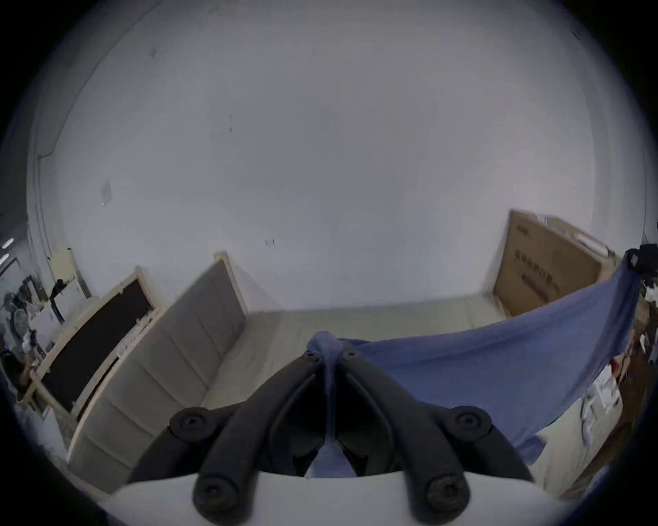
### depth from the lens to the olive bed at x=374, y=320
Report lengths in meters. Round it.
approximately 0.90 m

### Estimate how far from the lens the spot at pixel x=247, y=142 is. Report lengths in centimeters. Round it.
approximately 69 cm

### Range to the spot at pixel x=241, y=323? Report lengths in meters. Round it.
approximately 0.95 m

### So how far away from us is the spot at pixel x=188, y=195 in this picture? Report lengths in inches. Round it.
approximately 32 in

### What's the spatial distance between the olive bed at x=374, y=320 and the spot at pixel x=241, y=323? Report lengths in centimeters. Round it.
approximately 70 cm

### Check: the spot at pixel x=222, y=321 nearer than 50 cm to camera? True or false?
false

